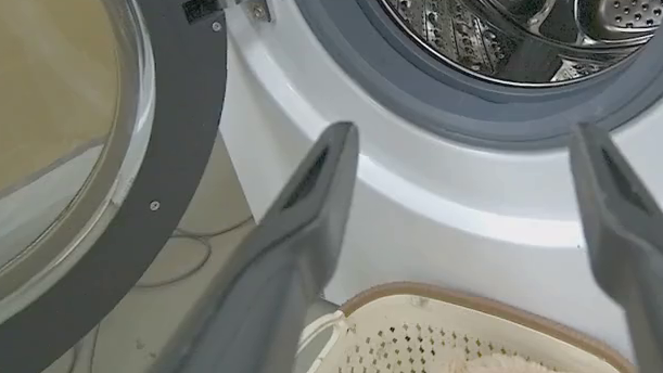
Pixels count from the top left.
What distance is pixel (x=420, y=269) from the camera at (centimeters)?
54.7 centimeters
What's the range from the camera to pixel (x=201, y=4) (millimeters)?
453 millimeters
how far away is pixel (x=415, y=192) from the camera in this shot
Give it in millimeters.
498 millimeters
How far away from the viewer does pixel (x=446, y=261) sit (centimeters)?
51.1 centimeters
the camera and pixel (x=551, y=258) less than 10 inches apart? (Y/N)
N
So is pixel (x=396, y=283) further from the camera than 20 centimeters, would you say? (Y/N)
Y
